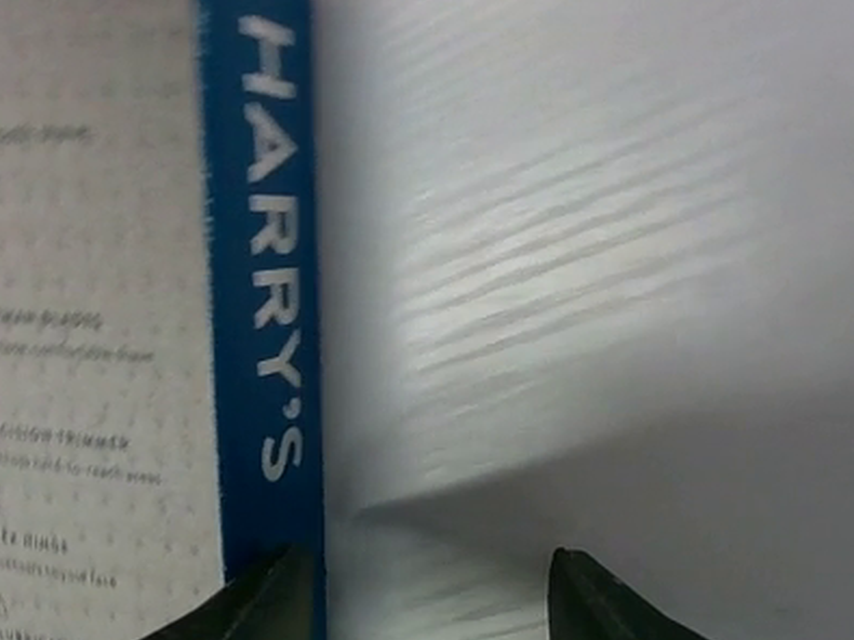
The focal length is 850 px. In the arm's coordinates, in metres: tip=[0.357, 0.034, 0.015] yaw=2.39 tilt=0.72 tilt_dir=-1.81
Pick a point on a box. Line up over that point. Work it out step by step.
Box: at (29, 171)
Where the gripper would land: (438, 530)
Error right in the picture ~ -0.055 m
Error up in the picture ~ 0.063 m
Picture right, in the arm's axes = (cos(yaw), sin(yaw)) = (cos(2.39), sin(2.39)) = (-0.731, 0.683)
Picture up, in the arm's axes = (-sin(yaw), cos(yaw)) = (-0.683, -0.731)
Move = error right * picture right + error up * picture up = -0.055 * (-0.731, 0.683) + 0.063 * (-0.683, -0.731) = (-0.003, -0.084) m
New position = tip + move = (0.357, 0.034) + (-0.003, -0.084) = (0.354, -0.050) m
Length of the move = sqrt((-0.003)**2 + (-0.084)**2) = 0.084 m
Lined up before the move (within 0.02 m)? 0.084 >= 0.02, so no
